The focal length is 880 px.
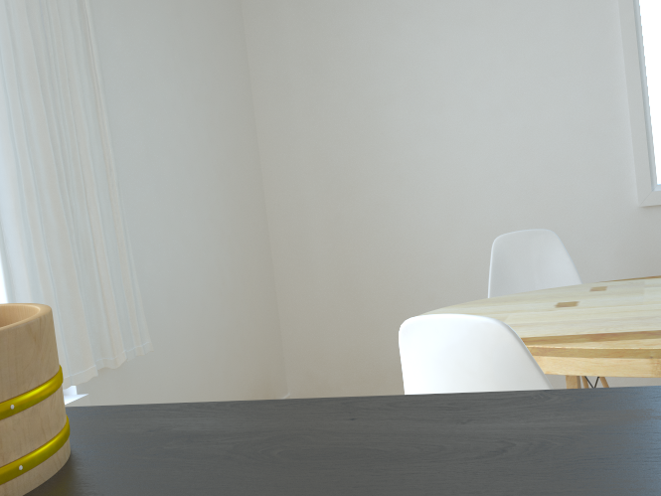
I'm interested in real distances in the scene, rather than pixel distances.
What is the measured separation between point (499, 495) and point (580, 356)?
1.50 m

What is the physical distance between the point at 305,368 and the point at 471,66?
1785mm

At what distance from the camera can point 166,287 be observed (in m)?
3.70

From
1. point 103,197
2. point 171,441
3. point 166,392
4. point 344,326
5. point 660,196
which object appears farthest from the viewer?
point 344,326

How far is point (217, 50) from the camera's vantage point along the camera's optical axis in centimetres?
429

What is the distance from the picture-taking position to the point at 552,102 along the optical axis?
13.4 ft

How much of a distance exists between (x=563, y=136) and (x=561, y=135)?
0.01 meters

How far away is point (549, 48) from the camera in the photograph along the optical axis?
13.3ft

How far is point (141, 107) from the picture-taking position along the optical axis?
3633mm

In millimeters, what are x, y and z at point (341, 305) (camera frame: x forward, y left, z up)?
(4576, -59, -298)

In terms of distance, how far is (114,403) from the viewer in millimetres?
3315

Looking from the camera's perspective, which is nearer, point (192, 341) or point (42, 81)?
point (42, 81)

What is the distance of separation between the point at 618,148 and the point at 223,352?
2.06 m

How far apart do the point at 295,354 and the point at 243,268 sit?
2.04 feet

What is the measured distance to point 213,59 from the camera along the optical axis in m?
4.24

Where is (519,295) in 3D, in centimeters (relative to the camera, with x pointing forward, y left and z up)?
(291, -63, -16)

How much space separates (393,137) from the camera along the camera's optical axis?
4.38 metres

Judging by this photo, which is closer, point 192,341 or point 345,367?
point 192,341

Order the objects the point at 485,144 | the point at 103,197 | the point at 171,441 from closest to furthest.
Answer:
the point at 171,441 < the point at 103,197 < the point at 485,144

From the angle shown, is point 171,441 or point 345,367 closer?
point 171,441

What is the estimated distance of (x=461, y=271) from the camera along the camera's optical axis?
433 centimetres

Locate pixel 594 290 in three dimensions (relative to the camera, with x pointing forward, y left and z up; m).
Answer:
(2.81, -0.86, -0.14)

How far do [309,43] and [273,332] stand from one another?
150 centimetres
